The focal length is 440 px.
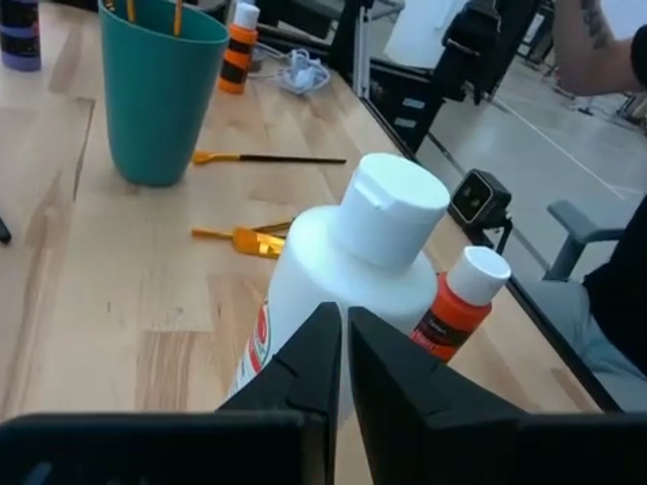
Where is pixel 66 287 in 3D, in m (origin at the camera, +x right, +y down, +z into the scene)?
(-0.126, 0.022, 0.206)

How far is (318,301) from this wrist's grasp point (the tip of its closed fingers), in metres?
0.013

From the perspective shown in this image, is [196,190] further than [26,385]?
Yes

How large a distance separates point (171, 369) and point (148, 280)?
5.7cm

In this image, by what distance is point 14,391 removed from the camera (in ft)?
0.549

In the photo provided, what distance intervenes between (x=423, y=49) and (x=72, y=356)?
12.936ft

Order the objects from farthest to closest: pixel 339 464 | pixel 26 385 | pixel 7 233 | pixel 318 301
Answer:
1. pixel 7 233
2. pixel 339 464
3. pixel 26 385
4. pixel 318 301

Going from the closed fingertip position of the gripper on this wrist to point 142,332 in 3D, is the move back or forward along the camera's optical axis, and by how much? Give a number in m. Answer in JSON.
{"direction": "forward", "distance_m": 0.095}

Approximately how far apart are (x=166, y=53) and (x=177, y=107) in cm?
3.8

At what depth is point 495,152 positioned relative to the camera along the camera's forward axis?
3.049m

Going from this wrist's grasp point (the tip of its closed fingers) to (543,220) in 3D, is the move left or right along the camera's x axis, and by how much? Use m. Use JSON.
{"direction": "right", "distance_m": 1.227}

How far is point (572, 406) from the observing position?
0.285 meters

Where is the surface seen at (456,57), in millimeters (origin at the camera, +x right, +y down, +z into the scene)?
(241, -338, 806)

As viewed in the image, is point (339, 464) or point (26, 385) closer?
point (26, 385)

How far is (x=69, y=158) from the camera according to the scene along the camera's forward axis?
0.329 metres

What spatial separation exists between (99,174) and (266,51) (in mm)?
451

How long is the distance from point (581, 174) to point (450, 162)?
125.7cm

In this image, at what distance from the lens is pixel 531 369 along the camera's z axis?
0.297 m

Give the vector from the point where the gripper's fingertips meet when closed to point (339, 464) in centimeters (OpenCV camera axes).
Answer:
(0.2, 7.9, 8.4)

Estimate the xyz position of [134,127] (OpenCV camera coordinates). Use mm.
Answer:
(-135, -82, 304)

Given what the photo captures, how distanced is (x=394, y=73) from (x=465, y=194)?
410 millimetres

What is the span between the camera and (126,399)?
180 millimetres

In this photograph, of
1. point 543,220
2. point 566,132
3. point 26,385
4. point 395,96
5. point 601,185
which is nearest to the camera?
point 26,385

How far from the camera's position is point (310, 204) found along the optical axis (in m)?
0.409

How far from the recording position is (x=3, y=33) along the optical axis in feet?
1.286

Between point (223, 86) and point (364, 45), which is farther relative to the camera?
point (364, 45)

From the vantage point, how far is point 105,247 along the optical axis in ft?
0.800
